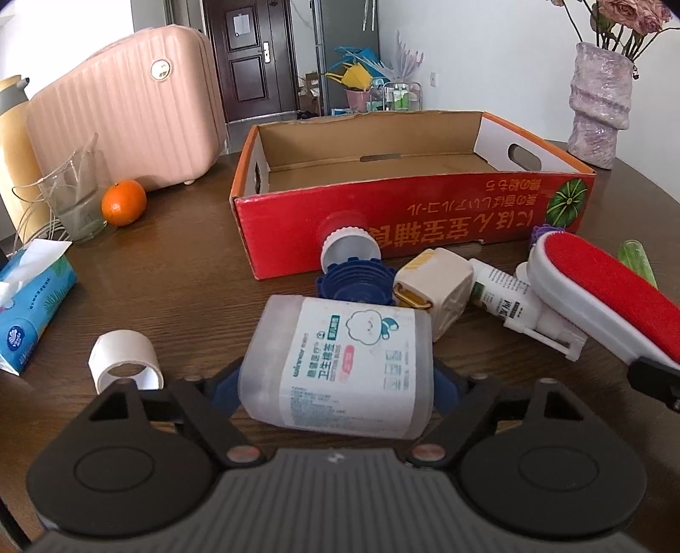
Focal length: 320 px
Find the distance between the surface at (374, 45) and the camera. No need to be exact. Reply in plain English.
The range from the camera to the surface at (374, 45) is 230cm.

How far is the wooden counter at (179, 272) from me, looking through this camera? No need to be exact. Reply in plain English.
The depth at the wooden counter at (179, 272) is 26cm.

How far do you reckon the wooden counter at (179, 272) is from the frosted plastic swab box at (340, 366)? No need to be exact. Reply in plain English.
The segment joining the wooden counter at (179, 272) and the frosted plastic swab box at (340, 366) has a length of 20cm.

